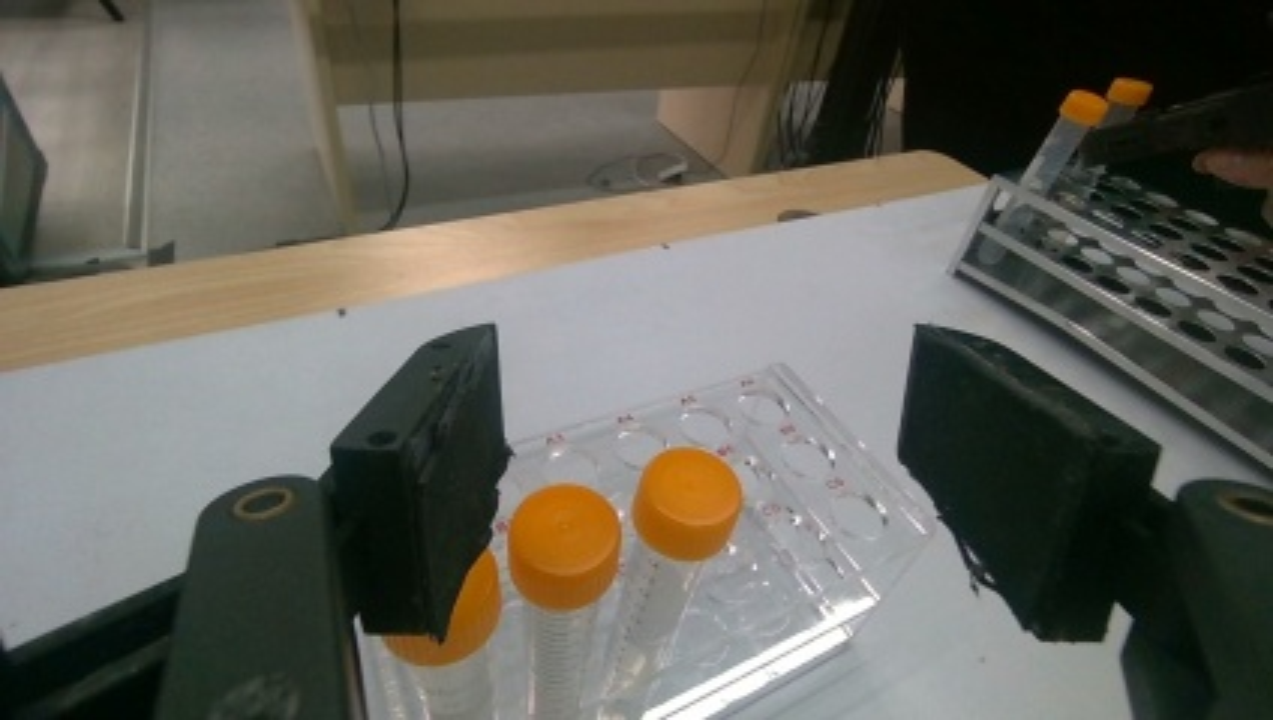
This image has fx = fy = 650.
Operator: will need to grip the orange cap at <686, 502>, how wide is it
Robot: 0.018 metres.
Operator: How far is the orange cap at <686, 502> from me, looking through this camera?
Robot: 0.126 metres.
